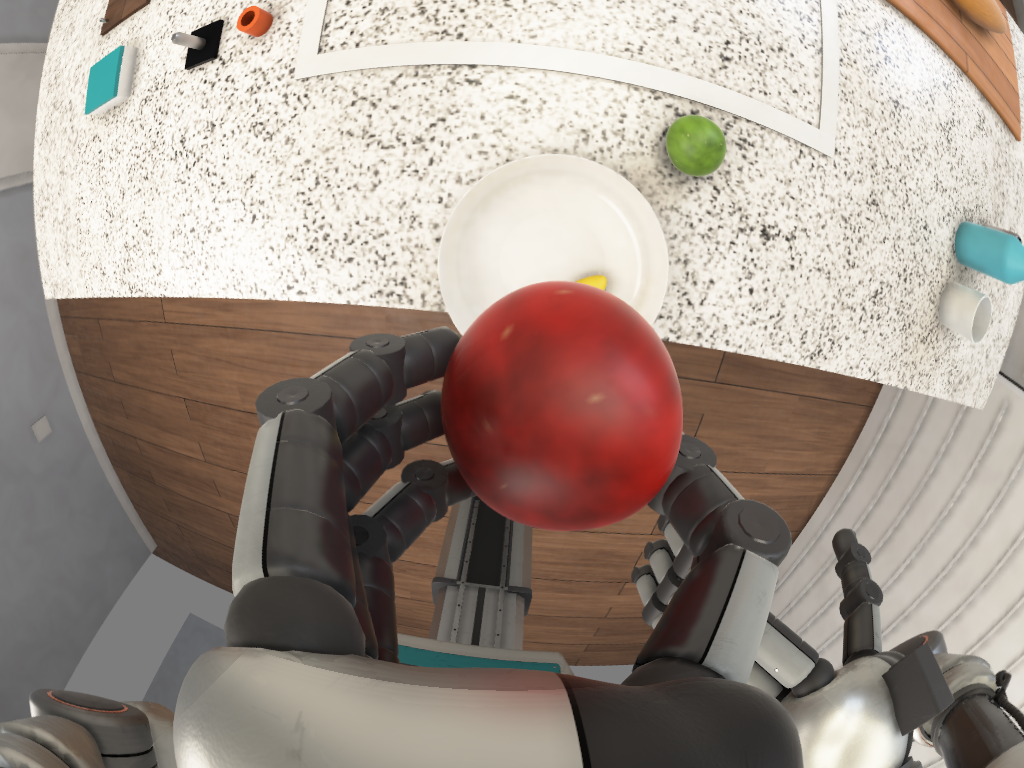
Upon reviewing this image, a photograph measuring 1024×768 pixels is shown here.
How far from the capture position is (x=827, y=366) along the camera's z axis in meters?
0.494

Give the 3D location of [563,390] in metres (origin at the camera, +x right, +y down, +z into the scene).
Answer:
(0.011, 0.001, 0.085)

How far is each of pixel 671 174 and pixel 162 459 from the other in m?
3.325

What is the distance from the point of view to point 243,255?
0.466m

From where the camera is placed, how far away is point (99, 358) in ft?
5.493

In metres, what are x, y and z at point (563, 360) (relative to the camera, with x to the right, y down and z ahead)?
(0.011, -0.005, 0.086)

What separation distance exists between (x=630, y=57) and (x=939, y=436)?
6.653 feet

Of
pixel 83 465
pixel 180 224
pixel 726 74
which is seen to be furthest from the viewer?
pixel 83 465

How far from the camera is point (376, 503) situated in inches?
4.43

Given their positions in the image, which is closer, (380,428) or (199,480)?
(380,428)

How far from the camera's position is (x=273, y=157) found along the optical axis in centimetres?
40.1

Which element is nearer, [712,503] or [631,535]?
[712,503]

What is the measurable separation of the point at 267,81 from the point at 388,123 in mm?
214

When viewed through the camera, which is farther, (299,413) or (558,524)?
(558,524)

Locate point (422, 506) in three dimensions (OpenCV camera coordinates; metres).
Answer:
(-0.028, 0.038, 0.116)

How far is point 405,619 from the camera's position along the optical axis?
8.465 ft

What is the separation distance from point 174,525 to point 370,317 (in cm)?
307.7

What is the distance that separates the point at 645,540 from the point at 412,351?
223.0 centimetres

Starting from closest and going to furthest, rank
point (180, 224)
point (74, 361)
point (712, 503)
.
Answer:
point (712, 503)
point (180, 224)
point (74, 361)

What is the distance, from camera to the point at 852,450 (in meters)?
1.602

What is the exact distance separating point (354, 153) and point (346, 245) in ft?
0.403

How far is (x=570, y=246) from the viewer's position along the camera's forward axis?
0.444 metres

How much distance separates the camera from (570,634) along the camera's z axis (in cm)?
254.8
